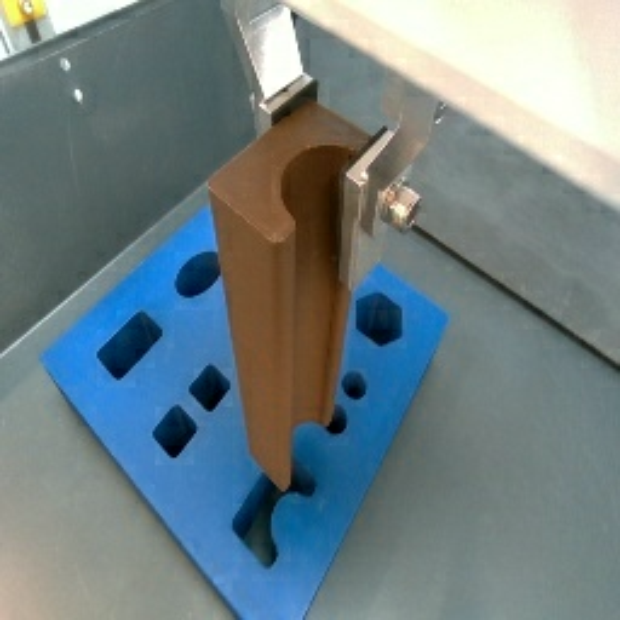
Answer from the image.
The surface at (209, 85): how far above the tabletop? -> 72 mm.
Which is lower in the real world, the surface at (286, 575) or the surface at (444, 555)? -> The surface at (444, 555).
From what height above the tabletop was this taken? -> 289 mm.
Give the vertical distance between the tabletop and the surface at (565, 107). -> 260 mm.
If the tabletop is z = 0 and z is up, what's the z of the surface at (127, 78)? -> 107 mm.
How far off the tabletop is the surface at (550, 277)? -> 28 mm.
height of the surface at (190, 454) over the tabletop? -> 48 mm.
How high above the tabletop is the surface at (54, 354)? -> 48 mm.
